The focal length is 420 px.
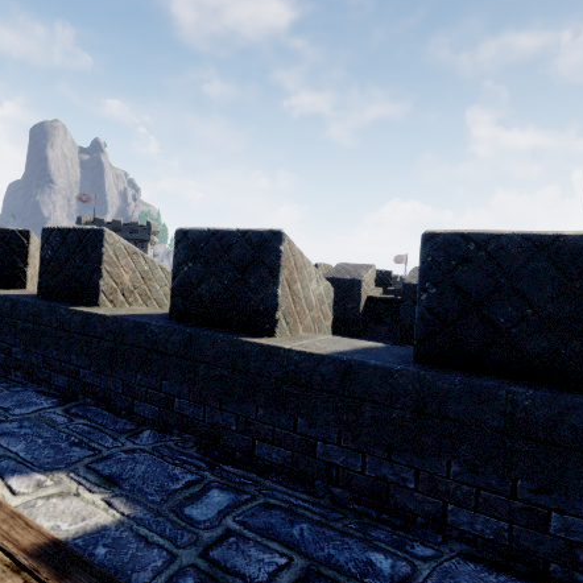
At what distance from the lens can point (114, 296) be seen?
518cm

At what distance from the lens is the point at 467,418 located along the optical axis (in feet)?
9.11

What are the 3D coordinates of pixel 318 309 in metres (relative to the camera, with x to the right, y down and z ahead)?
(0.28, 0.18, 4.52)

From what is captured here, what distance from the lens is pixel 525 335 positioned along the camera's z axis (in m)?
2.86

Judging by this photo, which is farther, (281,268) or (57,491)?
(281,268)

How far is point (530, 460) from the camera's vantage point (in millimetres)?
2616

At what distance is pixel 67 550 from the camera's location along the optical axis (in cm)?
234

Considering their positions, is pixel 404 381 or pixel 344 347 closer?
pixel 404 381

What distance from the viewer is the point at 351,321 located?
13.2 meters

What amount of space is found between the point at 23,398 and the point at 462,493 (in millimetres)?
4483

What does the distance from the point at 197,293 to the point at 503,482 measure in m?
2.95

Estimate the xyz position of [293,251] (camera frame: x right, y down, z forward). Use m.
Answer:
(0.01, -0.39, 3.95)

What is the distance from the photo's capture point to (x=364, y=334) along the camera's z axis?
13527 mm

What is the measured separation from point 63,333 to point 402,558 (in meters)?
4.18

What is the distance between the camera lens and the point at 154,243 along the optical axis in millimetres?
72833

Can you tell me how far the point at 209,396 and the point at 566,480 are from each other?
2.64 metres

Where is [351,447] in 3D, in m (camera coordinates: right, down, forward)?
(0.43, 1.13, 3.17)

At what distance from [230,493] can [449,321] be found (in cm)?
201

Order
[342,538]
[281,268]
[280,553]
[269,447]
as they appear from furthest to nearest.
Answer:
[281,268], [269,447], [342,538], [280,553]

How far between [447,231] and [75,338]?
162 inches

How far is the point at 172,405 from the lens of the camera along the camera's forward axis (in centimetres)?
405

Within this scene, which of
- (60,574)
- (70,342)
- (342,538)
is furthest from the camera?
(70,342)
